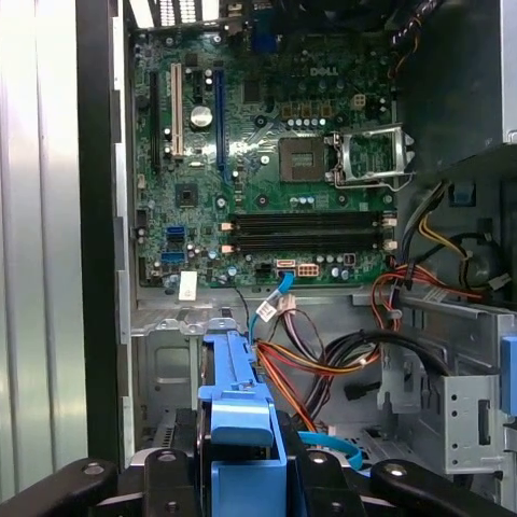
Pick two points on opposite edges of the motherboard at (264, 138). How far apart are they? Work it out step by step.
Physical span ≈ 22.9 cm
Edges: (264, 31), (264, 283)
Span in the image = 283 - 31 = 252 px
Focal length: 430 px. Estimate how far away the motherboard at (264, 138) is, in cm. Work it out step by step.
Distance = focal length · physical span / span in the image = 430 · 22.9 / 252 = 39.1 cm
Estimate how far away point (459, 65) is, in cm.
30.2
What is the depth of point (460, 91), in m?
0.302
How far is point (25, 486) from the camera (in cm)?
43.0
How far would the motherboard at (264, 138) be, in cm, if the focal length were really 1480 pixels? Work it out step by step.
Distance = focal length · physical span / span in the image = 1480 · 22.9 / 252 = 134.5 cm
